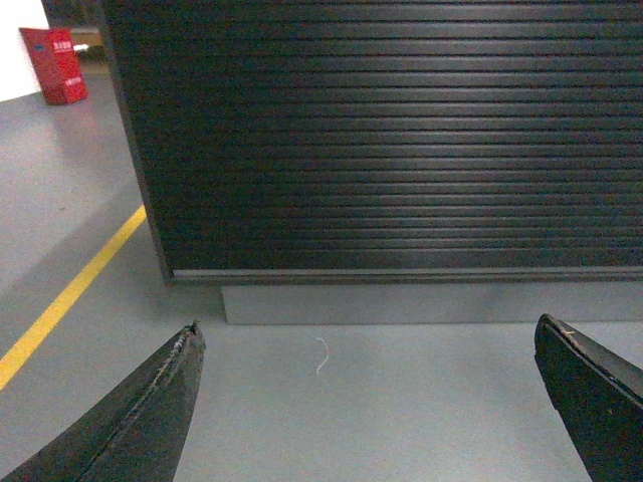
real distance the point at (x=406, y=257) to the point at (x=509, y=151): 10.2 inches
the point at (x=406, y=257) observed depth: 30.7 inches
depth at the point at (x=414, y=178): 27.7 inches
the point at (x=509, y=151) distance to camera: 26.7 inches
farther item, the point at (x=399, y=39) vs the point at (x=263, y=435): The point at (x=263, y=435)
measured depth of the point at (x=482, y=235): 29.7 inches
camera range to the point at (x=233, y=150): 26.7 inches
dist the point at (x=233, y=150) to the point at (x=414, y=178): 12.3 inches
